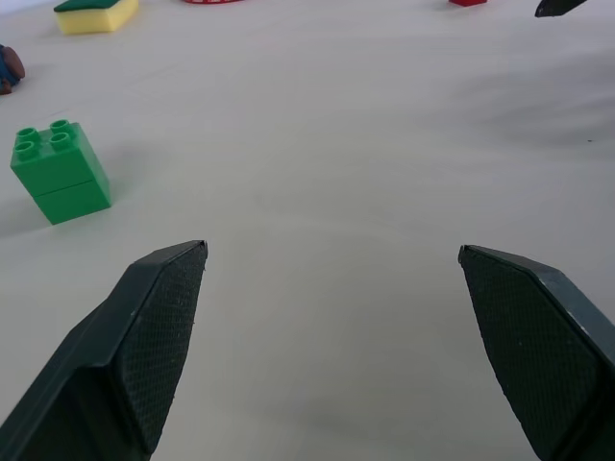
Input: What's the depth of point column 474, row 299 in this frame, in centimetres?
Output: 9.3 centimetres
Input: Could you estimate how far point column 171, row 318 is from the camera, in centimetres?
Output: 7.4 centimetres
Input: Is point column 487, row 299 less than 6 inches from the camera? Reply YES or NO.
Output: YES
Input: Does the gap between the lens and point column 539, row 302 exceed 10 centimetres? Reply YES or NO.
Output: NO
